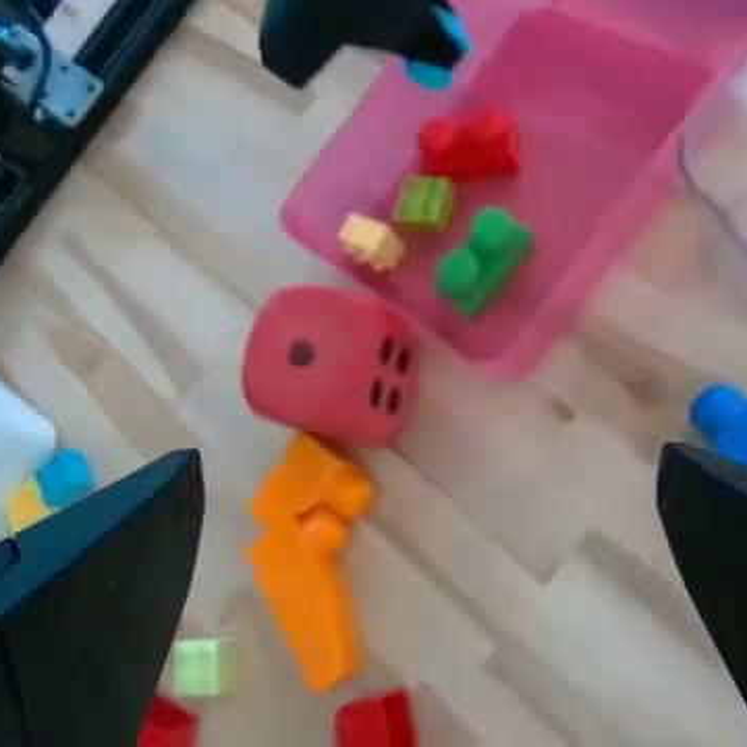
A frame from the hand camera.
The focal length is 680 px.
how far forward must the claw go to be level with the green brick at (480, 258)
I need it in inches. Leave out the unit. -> 12.4
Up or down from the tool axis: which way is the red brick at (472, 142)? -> up
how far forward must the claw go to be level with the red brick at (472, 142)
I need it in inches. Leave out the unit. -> 14.2
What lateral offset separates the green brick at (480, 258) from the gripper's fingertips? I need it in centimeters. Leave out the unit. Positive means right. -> 4.7
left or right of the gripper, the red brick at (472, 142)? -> right
